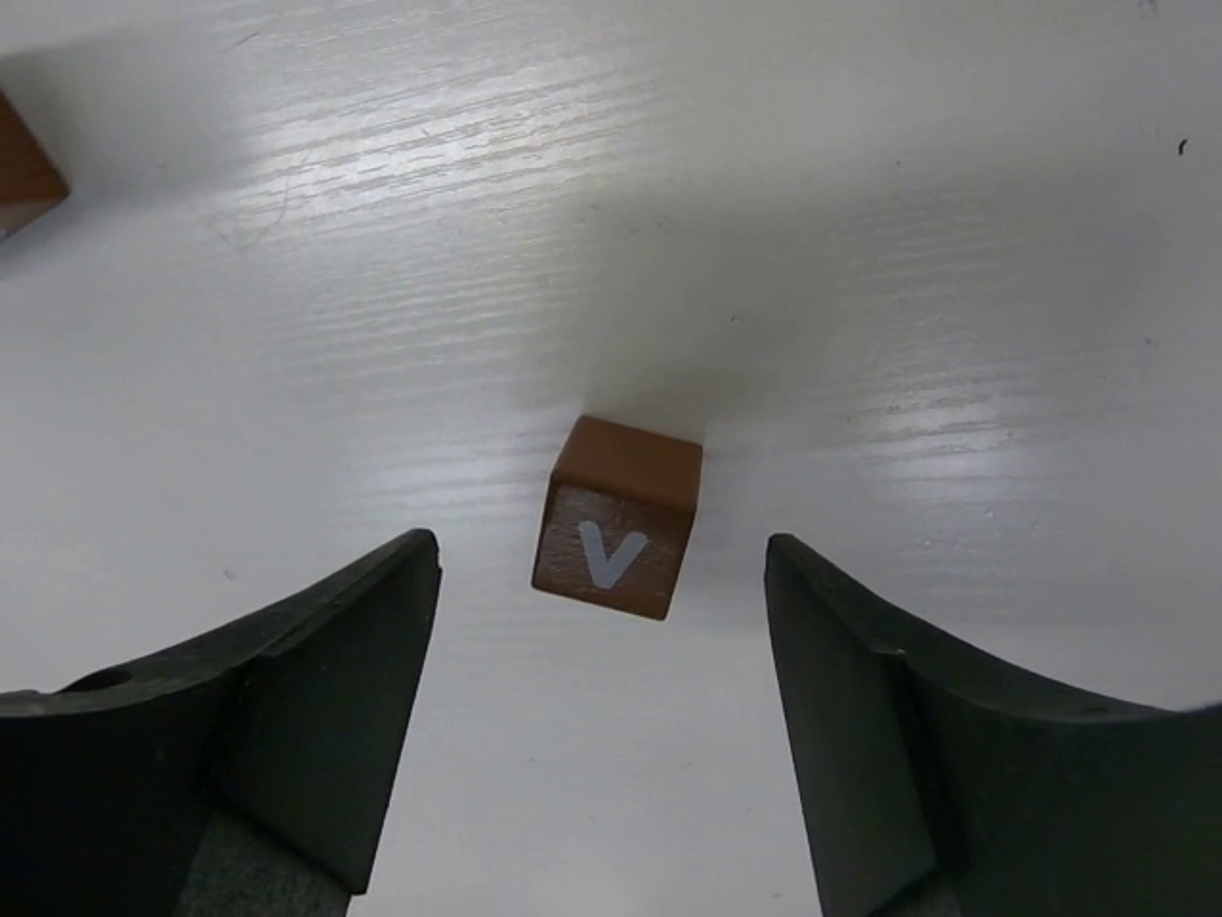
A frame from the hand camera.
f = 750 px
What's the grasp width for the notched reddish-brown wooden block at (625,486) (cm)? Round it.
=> About 3 centimeters.
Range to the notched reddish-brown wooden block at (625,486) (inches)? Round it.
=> About 6 inches.
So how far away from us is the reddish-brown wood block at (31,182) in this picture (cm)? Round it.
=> About 16 centimeters.
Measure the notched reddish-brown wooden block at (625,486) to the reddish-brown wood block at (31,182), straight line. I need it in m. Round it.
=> About 0.14 meters.
